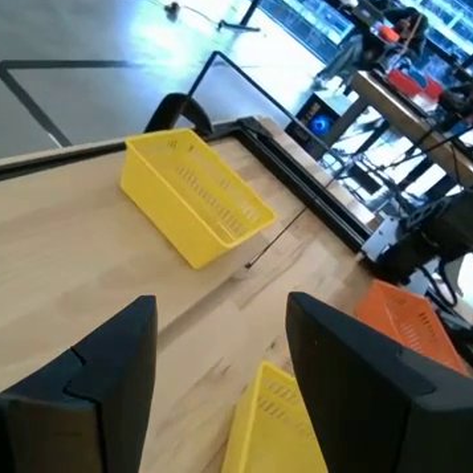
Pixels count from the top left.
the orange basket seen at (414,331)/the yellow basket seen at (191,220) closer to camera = yellow basket
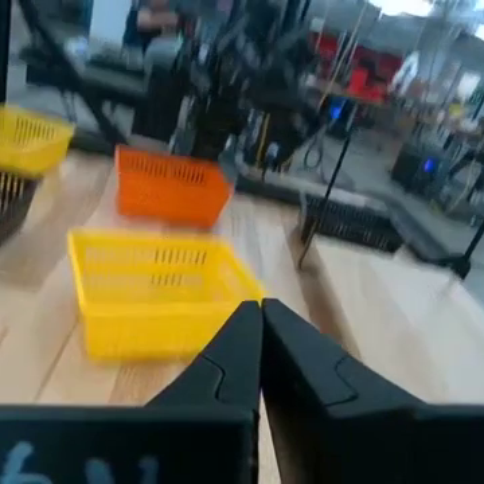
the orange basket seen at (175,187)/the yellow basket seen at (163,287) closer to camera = yellow basket
